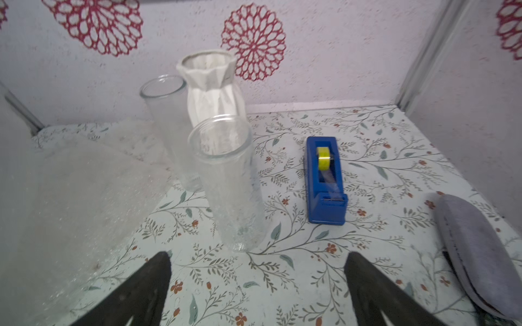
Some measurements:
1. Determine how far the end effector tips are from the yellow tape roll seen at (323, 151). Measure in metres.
Approximately 0.268m.
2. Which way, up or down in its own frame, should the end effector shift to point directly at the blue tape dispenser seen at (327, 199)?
For pointing at the blue tape dispenser seen at (327, 199), the required vertical shift in the gripper's frame is down.
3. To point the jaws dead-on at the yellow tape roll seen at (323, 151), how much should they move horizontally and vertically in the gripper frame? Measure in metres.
To line the gripper up with the yellow tape roll seen at (323, 151) in its own frame, it should move 0.114m to the right and 0.045m down.
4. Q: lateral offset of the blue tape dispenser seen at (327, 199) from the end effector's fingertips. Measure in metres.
Roughly 0.104m to the right for the blue tape dispenser seen at (327, 199).
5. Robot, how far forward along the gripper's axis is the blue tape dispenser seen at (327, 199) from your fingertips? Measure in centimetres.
About 16.5cm along the axis.
